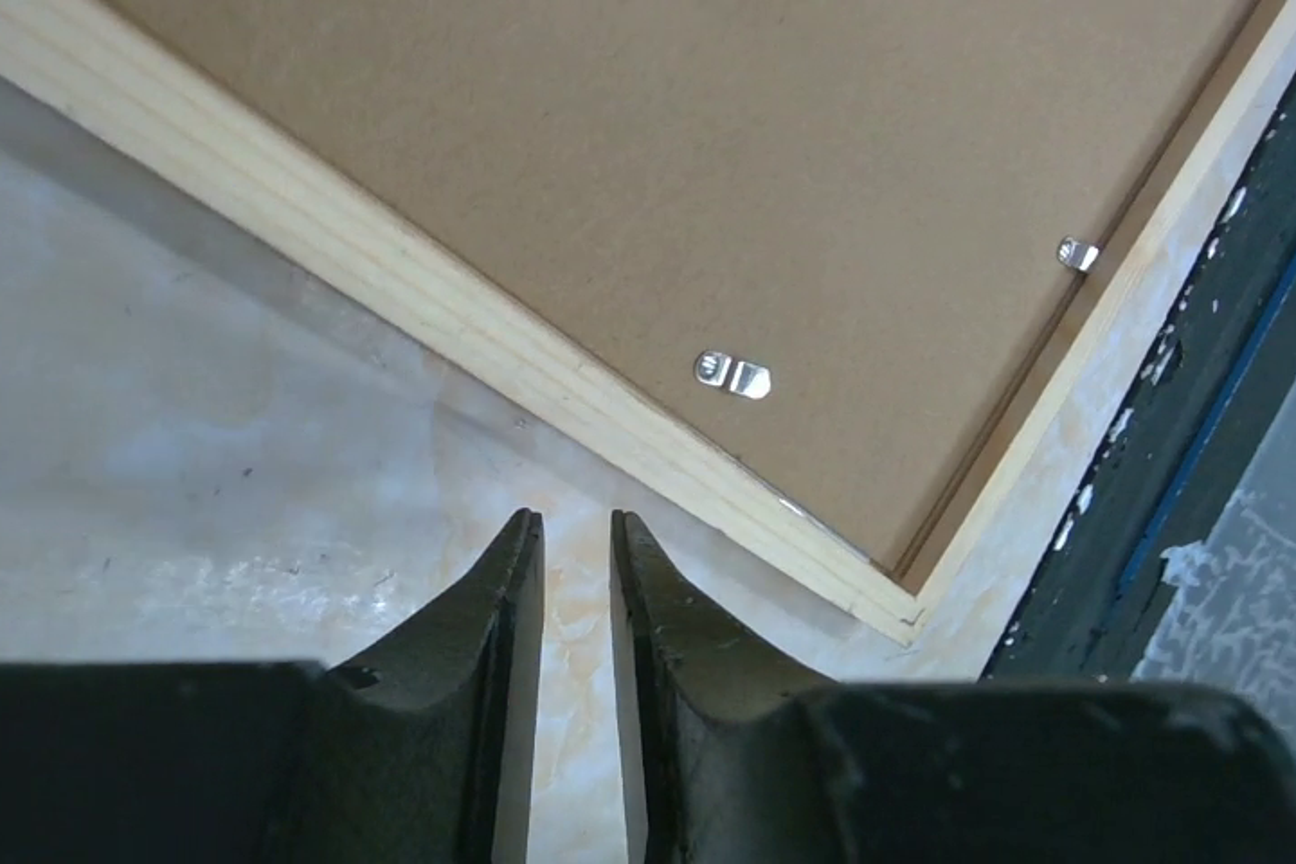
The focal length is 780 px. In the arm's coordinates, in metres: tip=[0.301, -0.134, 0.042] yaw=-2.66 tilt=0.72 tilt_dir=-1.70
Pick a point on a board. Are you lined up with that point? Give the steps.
Board: pixel (72, 53)
Going straight down, the gripper lands at: (512, 478)
Error right in the picture: about -0.071 m
Error up in the picture: about 0.080 m
Picture right, in the arm's axes = (cos(yaw), sin(yaw)) = (cos(-2.66), sin(-2.66)) = (-0.886, -0.463)
Picture up, in the arm's axes = (-sin(yaw), cos(yaw)) = (0.463, -0.886)
Move = error right * picture right + error up * picture up = -0.071 * (-0.886, -0.463) + 0.080 * (0.463, -0.886) = (0.100, -0.038) m
New position = tip + move = (0.301, -0.134) + (0.100, -0.038) = (0.401, -0.172) m
Distance to move = sqrt(0.100^2 + (-0.038)^2) = 0.107 m
Lined up (within 0.02 m)? 0.107 >= 0.02, so no
